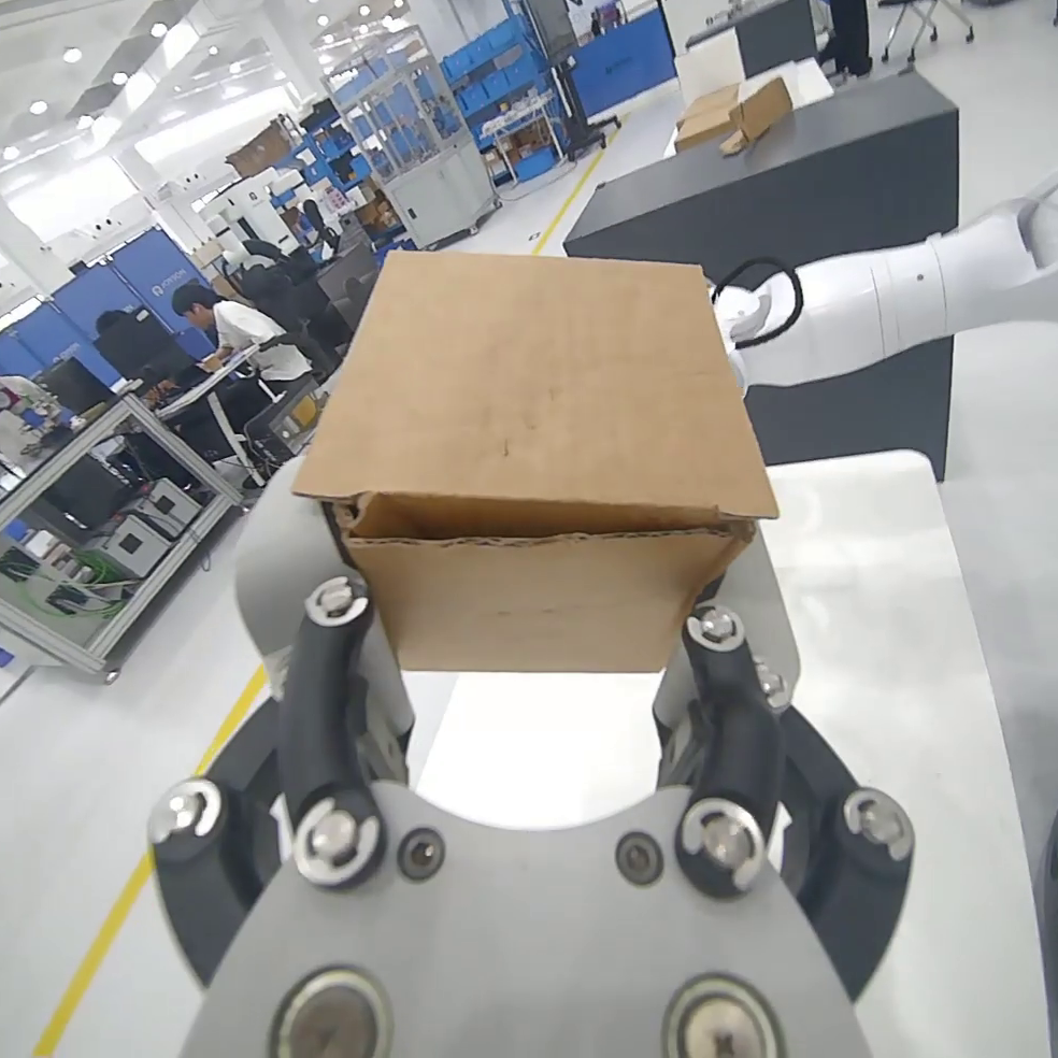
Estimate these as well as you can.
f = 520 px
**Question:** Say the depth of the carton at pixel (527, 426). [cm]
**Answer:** 10

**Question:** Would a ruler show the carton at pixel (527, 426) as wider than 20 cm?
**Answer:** No

